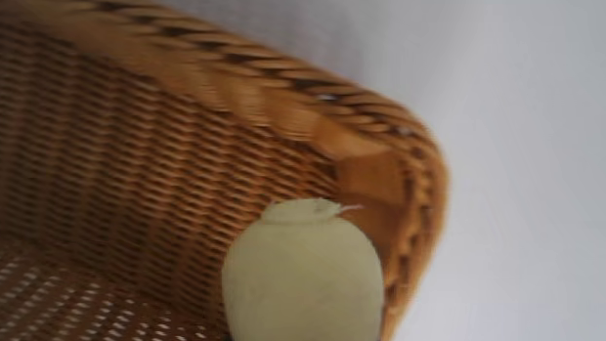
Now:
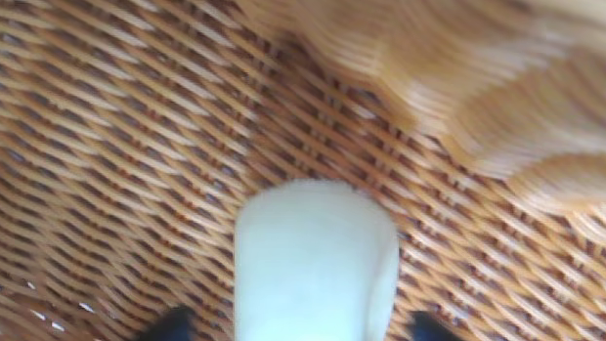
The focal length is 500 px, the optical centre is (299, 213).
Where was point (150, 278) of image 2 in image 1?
[64, 214]
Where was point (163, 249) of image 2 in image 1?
[69, 195]
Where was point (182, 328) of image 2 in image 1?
on the gripper
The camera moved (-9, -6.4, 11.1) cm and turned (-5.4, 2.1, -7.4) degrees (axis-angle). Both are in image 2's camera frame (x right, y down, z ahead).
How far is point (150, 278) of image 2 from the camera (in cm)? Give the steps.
Match in image 1: (64, 214)
Lens distortion: small
Corrected for the turn = (64, 214) rotated by (5.4, -2.1, 7.4) degrees = (44, 134)
Disparity in y = 134 - 278 = -144 px
Pixels from centre = 134 - 213 = -79 px
Depth = (focal length * move down - pixels from centre * move ahead) / disparity = (500 * (-6.4) - (-79) * 11.1) / (-144) = (-3200 - (-876.9)) / (-144) = -2323.1 / (-144) = 16.1 cm
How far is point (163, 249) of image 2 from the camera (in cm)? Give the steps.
Match in image 1: (69, 195)
Lens distortion: small
Corrected for the turn = (69, 195) rotated by (5.4, -2.1, 7.4) degrees = (51, 115)
Disparity in y = 115 - 249 = -134 px
Pixels from centre = 115 - 213 = -98 px
Depth = (focal length * move down - pixels from centre * move ahead) / disparity = (500 * (-6.4) - (-98) * 11.1) / (-134) = (-3200 - (-1087.8)) / (-134) = -2112.2 / (-134) = 15.8 cm
